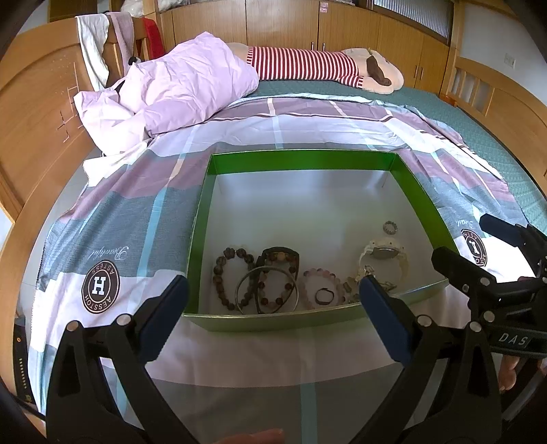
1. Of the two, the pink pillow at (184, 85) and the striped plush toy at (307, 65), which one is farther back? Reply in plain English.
The striped plush toy, I'd say.
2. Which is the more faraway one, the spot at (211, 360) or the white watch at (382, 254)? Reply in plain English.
That's the white watch at (382, 254).
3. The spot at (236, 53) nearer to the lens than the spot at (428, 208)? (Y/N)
N
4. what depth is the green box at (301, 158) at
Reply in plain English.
Approximately 27.6 centimeters.
